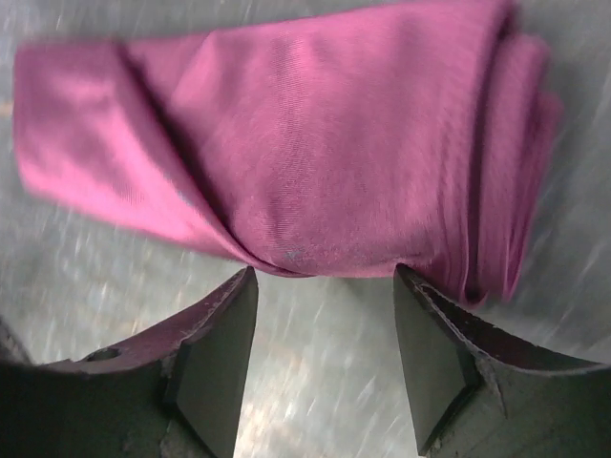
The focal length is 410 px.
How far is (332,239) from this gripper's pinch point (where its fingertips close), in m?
0.014

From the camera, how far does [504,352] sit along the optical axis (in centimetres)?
7.3

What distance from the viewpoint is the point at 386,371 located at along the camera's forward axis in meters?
0.160

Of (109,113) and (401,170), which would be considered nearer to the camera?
(401,170)

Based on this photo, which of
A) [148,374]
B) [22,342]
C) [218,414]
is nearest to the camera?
[148,374]

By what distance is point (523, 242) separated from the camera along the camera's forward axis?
125 mm

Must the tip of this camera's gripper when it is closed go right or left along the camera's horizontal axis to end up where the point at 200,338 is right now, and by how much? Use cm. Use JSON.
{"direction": "left", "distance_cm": 2.9}

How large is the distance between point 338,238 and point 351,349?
0.050 m

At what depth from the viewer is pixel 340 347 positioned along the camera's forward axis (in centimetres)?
17.1

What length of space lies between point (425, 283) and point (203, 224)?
0.317 ft

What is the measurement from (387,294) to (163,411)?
0.105 metres

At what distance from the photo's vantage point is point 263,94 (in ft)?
0.540

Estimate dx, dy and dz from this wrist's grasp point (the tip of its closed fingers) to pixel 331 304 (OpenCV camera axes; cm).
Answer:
(0.4, 1.4, 2.2)

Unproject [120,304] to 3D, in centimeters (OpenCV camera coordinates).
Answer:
(-10.9, 4.5, 25.1)

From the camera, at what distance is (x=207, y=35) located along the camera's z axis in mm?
184

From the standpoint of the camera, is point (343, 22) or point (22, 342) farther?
point (22, 342)

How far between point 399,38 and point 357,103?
2.5cm

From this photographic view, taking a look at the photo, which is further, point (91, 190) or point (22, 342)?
point (22, 342)

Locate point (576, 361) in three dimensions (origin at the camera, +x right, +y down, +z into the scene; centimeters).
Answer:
(4.5, 2.2, 6.6)

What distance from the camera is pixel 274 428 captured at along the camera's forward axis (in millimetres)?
195

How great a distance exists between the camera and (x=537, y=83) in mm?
116

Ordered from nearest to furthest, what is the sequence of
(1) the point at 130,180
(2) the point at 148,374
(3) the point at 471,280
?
(2) the point at 148,374, (3) the point at 471,280, (1) the point at 130,180

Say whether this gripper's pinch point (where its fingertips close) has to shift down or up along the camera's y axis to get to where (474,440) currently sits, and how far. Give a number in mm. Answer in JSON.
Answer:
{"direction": "down", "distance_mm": 18}

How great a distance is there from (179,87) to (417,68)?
0.355ft

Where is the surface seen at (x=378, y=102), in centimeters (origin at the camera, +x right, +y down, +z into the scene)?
(2.5, -4.3, 13.9)

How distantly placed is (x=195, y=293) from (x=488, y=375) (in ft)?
0.577

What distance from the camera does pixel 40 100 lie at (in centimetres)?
23.0
